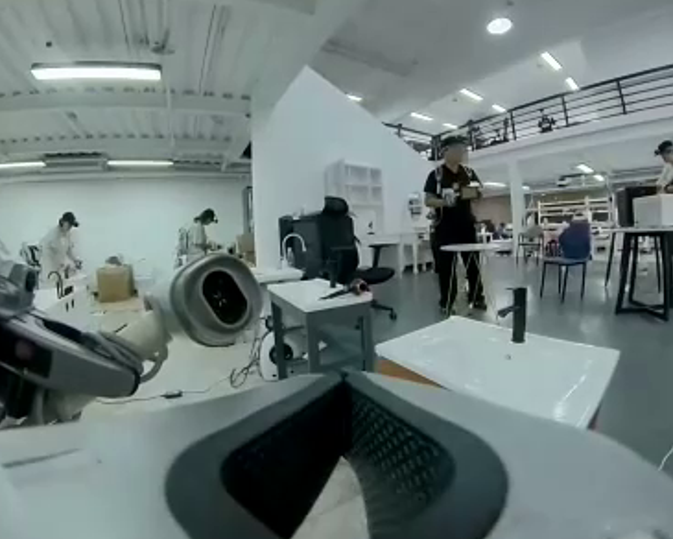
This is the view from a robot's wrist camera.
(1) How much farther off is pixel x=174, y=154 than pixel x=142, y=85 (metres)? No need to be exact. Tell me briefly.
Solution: About 1.9 metres.
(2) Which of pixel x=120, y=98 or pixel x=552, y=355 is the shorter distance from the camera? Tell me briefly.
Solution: I'd say pixel x=552, y=355.
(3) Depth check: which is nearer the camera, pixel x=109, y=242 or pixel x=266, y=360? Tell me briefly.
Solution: pixel x=266, y=360
